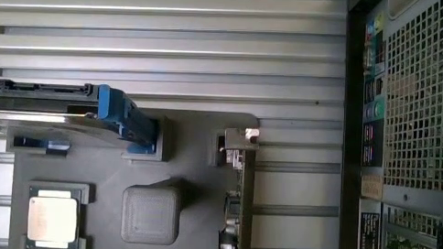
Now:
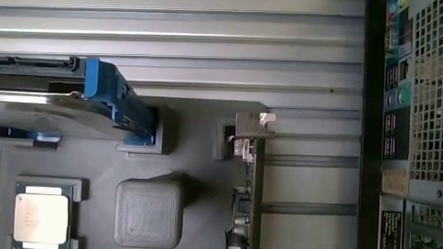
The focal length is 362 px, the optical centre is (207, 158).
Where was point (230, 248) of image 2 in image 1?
[222, 246]
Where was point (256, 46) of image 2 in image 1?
[248, 62]
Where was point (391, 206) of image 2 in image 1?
[369, 208]
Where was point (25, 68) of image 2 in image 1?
[47, 93]
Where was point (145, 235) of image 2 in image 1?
[148, 233]
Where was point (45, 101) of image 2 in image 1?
[63, 120]
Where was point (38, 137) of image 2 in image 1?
[49, 145]
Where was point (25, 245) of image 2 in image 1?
[37, 244]
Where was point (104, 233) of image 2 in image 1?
[109, 233]
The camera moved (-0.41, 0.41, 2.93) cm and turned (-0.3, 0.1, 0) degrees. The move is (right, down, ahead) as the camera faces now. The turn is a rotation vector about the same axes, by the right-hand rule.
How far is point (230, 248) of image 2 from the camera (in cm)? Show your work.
In image 1: (222, 246)
Lens distortion: small
Corrected for the turn = (222, 246) rotated by (0.3, -0.1, 0) degrees = (221, 244)
Disparity in x = 221 - 230 = -9 px, too small to triangulate
Depth by eye ≈ 22.4 cm
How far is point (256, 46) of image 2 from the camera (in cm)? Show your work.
In image 1: (248, 62)
Lens distortion: small
Corrected for the turn = (248, 62) rotated by (0.3, -0.1, 0) degrees = (247, 60)
Disparity in y = 60 - 46 = 14 px
Pixels from centre = 60 - 158 = -98 px
Depth = (focal length * move down - pixels from centre * move ahead) / disparity = (362 * 0.41 - (-98) * 2.93) / 14 = (148.42 - (-287.14)) / 14 = 435.56 / 14 = 31.1 cm
